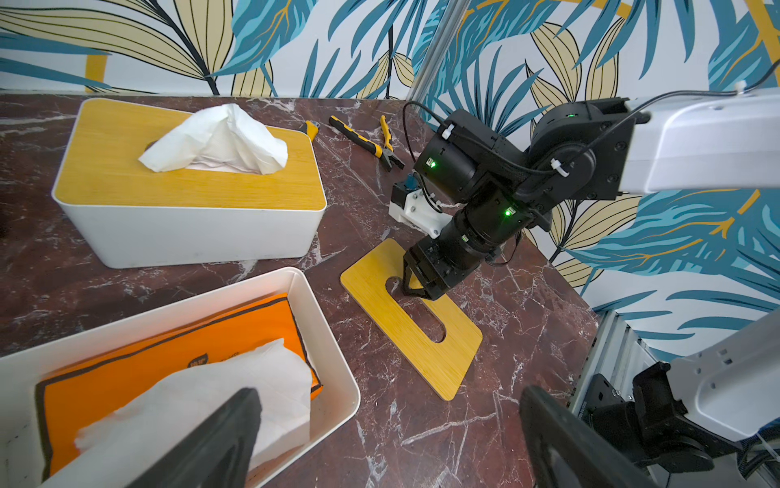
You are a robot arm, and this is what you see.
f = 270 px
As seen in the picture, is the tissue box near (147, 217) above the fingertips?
yes

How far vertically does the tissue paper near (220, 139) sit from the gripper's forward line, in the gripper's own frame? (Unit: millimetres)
55 mm up

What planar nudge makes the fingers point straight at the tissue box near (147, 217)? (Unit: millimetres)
207 mm left, then 1 mm up

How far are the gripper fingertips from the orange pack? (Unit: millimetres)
~203 mm

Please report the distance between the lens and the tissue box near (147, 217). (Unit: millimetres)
~233 mm

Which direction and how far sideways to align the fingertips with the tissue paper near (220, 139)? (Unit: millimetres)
153 mm left

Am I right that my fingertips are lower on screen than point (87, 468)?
no

